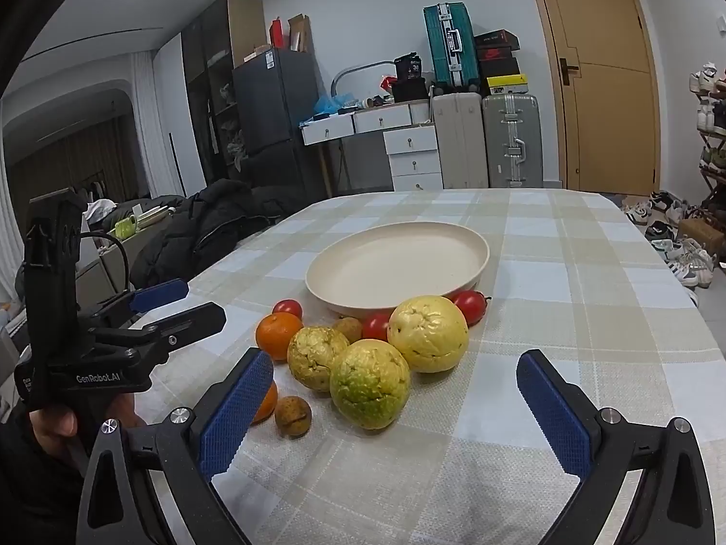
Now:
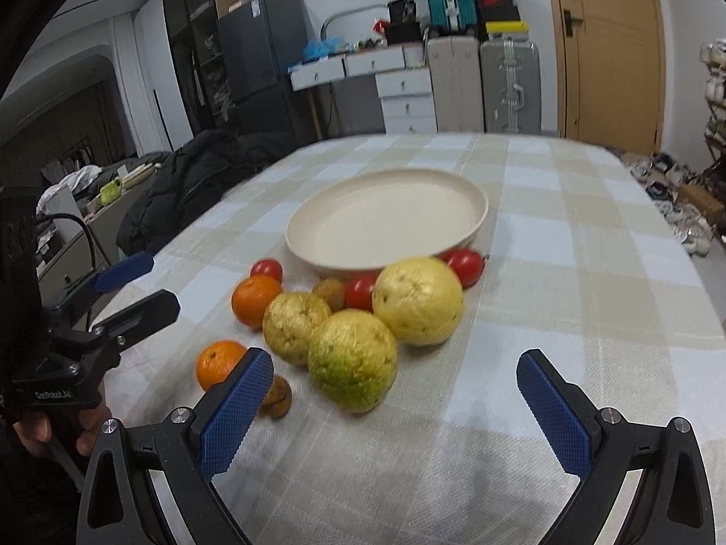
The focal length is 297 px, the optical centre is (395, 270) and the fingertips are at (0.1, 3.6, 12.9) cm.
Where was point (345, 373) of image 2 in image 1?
[365, 390]
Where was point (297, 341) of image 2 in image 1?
[319, 367]
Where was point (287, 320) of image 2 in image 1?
[312, 348]
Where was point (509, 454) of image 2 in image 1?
[513, 463]
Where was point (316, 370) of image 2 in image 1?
[337, 388]
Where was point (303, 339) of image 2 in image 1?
[325, 365]
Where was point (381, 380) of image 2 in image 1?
[396, 398]
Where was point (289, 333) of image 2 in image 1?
[312, 359]
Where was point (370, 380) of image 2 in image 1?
[386, 396]
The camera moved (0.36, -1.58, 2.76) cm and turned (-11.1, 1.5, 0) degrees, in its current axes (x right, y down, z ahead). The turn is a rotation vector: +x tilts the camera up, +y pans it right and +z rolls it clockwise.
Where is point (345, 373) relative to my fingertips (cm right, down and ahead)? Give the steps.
Match in image 1: (365, 390)
Lens distortion: small
With the camera's turn undone = (365, 390) rotated by (11.1, -1.5, 0) degrees = (359, 327)
Parallax in y = 327 - 373 = -46 px
Pixels from centre = 327 - 270 = 57 px
Depth = (focal length * move down - pixels from centre * move ahead) / parallax = (297 * (-1.58) - 57 * 2.76) / (-46) = (-469.26 - 157.32) / (-46) = -626.58 / (-46) = 13.6 cm
Right of the camera: about -2.4 cm
Down from the camera: about 5.0 cm
Offset = (right, down, depth) - fingertips = (-2.4, 5.0, 13.6) - (0.1, 3.6, 12.9) = (-2.5, 1.4, 0.7) cm
If I closed now, would that point be between the fingertips? maybe
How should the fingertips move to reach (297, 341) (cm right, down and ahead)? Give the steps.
Match in image 1: (319, 367)
Lens distortion: small
With the camera's turn undone = (319, 367) rotated by (11.1, -1.5, 0) degrees = (314, 307)
Parallax in y = 307 - 341 = -34 px
Pixels from centre = 307 - 270 = 37 px
Depth = (focal length * move down - pixels from centre * move ahead) / parallax = (297 * (-1.58) - 37 * 2.76) / (-34) = (-469.26 - 102.12) / (-34) = -571.38 / (-34) = 16.8 cm
Right of the camera: about -5.9 cm
Down from the camera: about 4.2 cm
Offset = (right, down, depth) - fingertips = (-5.9, 4.2, 16.8) - (0.1, 3.6, 12.9) = (-6.0, 0.6, 3.9) cm
If I closed now, would that point be between the fingertips? no
